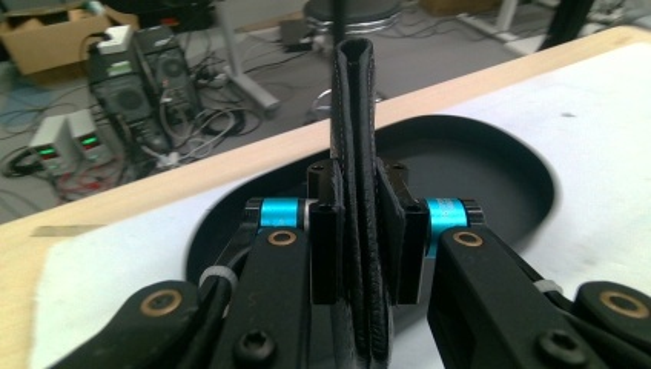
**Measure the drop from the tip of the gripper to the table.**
13.3 cm

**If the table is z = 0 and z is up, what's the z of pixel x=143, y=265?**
0.0 cm

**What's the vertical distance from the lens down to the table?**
21.9 cm

